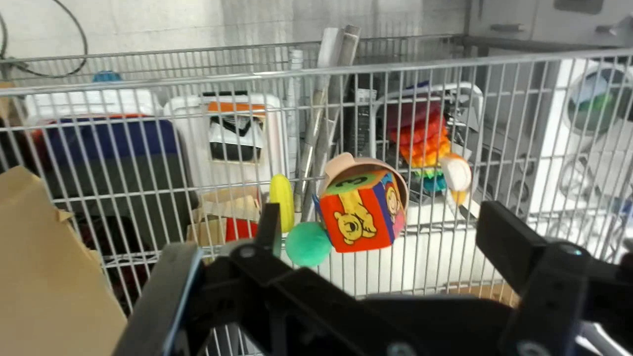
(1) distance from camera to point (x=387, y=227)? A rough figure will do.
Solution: around 42cm
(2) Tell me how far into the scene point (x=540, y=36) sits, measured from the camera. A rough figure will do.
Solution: around 81cm
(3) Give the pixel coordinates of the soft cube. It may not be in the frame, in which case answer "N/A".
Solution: (x=363, y=212)
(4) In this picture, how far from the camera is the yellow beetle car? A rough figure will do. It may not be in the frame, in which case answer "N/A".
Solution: N/A
